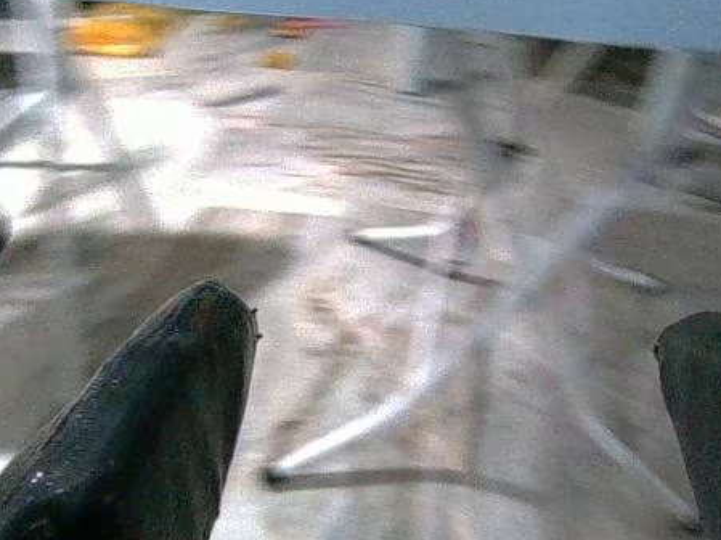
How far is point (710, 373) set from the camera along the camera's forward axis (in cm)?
8.3

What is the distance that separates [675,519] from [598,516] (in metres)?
0.105

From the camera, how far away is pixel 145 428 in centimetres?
6.6

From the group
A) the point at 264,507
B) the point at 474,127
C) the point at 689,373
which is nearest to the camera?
the point at 689,373

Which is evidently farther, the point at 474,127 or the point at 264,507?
the point at 264,507

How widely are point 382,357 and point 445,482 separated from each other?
0.250 metres

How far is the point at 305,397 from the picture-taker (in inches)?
40.22

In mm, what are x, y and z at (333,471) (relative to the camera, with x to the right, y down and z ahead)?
(-39, 288, 921)

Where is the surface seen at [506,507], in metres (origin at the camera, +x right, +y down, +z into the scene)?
(0.201, 0.327, 0.870)

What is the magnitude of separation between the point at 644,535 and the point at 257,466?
1.777ft

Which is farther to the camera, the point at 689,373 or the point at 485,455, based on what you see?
the point at 485,455

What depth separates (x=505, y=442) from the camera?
947mm

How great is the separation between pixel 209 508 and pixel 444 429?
3.023ft

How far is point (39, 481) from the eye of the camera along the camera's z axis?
0.060 metres

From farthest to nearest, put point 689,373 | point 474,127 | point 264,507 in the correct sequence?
point 264,507
point 474,127
point 689,373

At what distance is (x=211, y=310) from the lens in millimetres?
88

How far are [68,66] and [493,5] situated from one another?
857mm

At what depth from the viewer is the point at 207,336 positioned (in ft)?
0.269

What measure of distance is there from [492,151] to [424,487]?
494 mm

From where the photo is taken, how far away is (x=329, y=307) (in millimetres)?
1173

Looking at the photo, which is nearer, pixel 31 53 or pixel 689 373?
pixel 689 373

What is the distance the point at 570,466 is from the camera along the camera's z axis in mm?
911

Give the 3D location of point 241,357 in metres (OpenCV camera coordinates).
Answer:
(-0.017, 0.013, 0.095)
